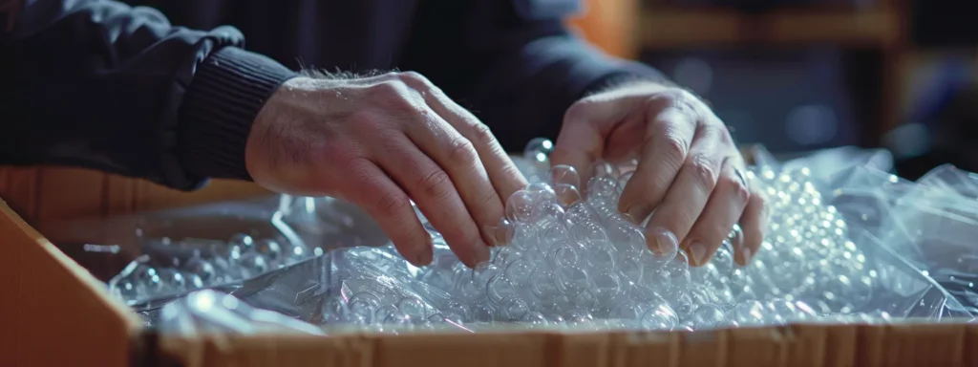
In camera coordinates, the ribbed knit cuff near (x=225, y=111) has a depth of 863mm.
The depth of pixel (x=65, y=33) is 911mm.
Out of pixel (x=138, y=133) and pixel (x=2, y=248), closest to the camera is pixel (x=2, y=248).
The distance from the camera to pixel (x=652, y=206) is 845mm.
